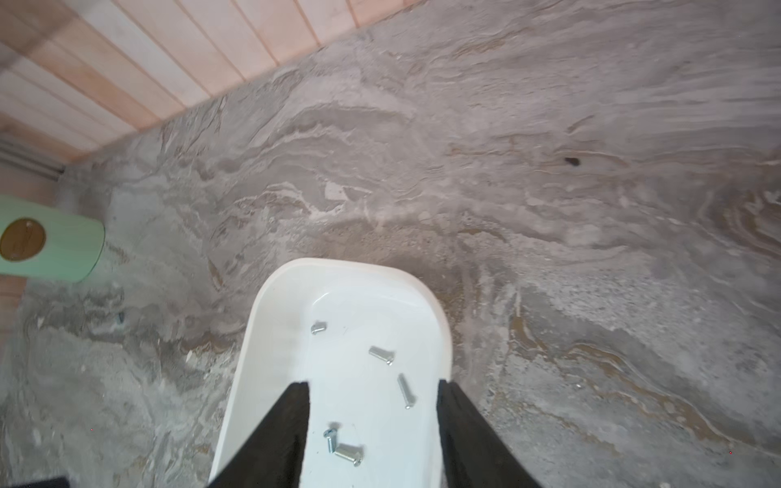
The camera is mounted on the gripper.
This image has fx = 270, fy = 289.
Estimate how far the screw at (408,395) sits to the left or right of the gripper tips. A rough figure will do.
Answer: 3 centimeters to the right
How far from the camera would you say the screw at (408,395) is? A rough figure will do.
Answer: 23 centimeters
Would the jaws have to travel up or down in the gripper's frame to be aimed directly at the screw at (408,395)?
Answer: down
